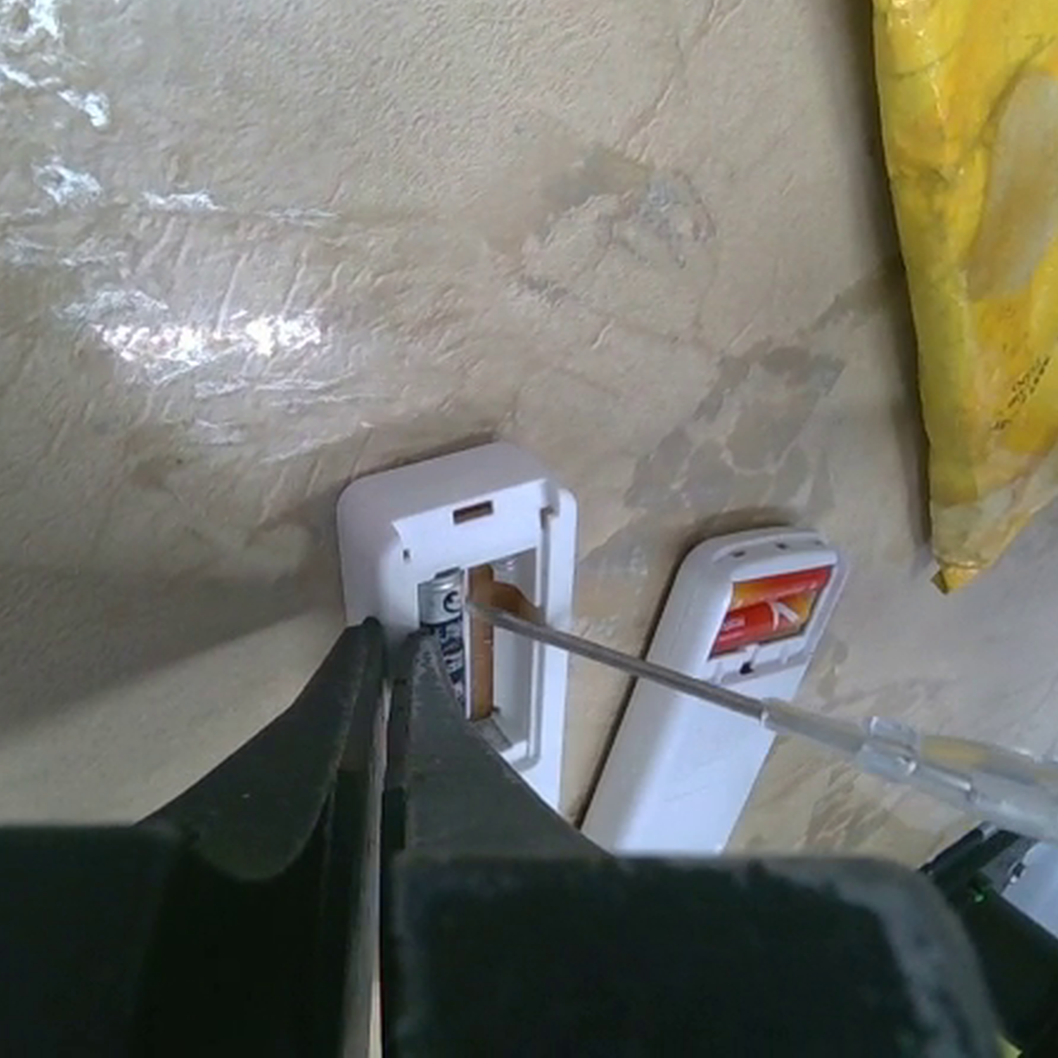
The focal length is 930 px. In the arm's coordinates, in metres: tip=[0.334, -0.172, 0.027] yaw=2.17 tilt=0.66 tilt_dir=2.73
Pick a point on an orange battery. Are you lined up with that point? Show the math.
Orange battery: pixel (480, 639)
Where the gripper would land if lowered vertically: (341, 598)
Offset right in the image: about 0.019 m
Offset up in the image: about -0.007 m
Image right, in the arm's axes = (cos(yaw), sin(yaw)) = (cos(2.17), sin(2.17)) = (-0.564, 0.826)
Image up, in the arm's axes = (-sin(yaw), cos(yaw)) = (-0.826, -0.564)
Move = offset right * image right + offset up * image up = 0.019 * (-0.564, 0.826) + (-0.007) * (-0.826, -0.564) = (-0.005, 0.020) m
Target = tip + move = (0.334, -0.172) + (-0.005, 0.020) = (0.329, -0.152) m
Distance to move = sqrt((-0.005)^2 + 0.020^2) = 0.021 m
Lined up (within 0.02 m)? 0.021 >= 0.02, so no
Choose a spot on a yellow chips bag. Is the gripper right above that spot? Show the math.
Yellow chips bag: pixel (1033, 252)
Where the gripper would land if lowered vertically: (341, 598)
Offset right in the image: about 0.172 m
Offset up in the image: about 0.041 m
Image right, in the arm's axes = (cos(yaw), sin(yaw)) = (cos(2.17), sin(2.17)) = (-0.564, 0.826)
Image up, in the arm's axes = (-sin(yaw), cos(yaw)) = (-0.826, -0.564)
Move = offset right * image right + offset up * image up = 0.172 * (-0.564, 0.826) + 0.041 * (-0.826, -0.564) = (-0.131, 0.119) m
Target = tip + move = (0.334, -0.172) + (-0.131, 0.119) = (0.203, -0.053) m
Distance to move = sqrt((-0.131)^2 + 0.119^2) = 0.177 m
Lined up (within 0.02 m)? 0.177 >= 0.02, so no
